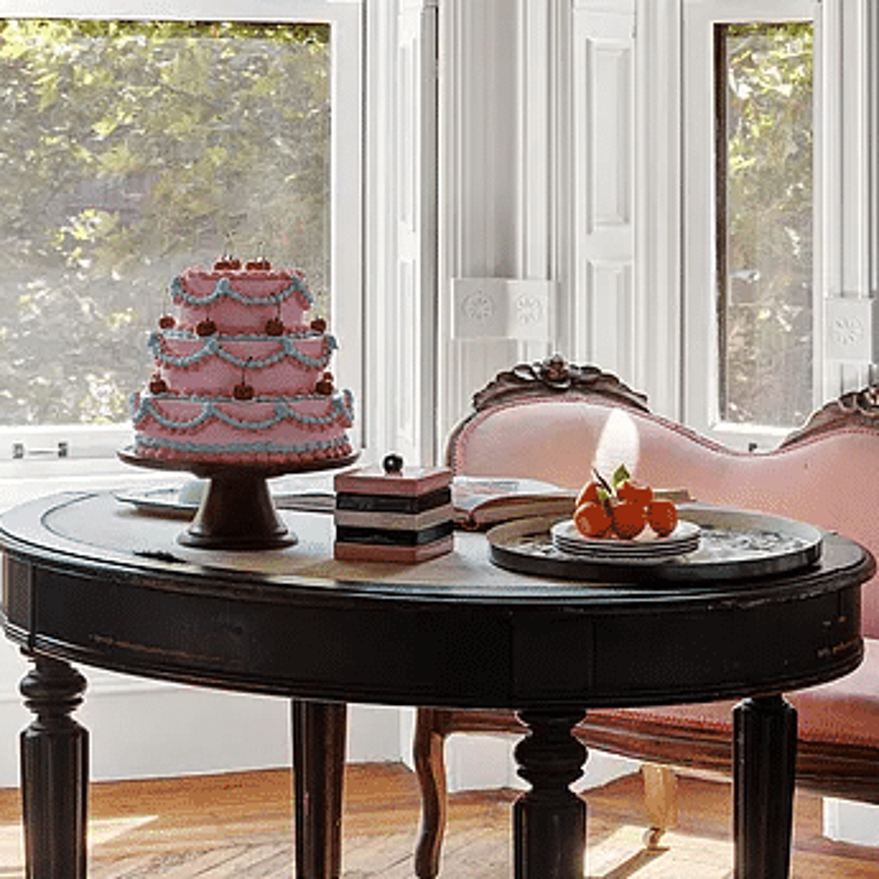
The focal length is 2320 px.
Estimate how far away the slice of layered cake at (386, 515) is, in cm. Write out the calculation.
Opposite edges: (334, 511), (453, 511)
True span ≈ 17.9 cm
Span in the image = 453 − 334 = 119 px
Depth = focal length × true span ÷ span in the image = 2320 × 17.9 ÷ 119 = 349.0 cm
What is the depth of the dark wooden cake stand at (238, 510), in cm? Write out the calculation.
Opposite edges: (137, 464), (334, 461)
True span ≈ 29.9 cm
Span in the image = √((334 − 137)² + (464 − 461)²) = 197 px
Depth = focal length × true span ÷ span in the image = 2320 × 29.9 ÷ 197 = 352.1 cm
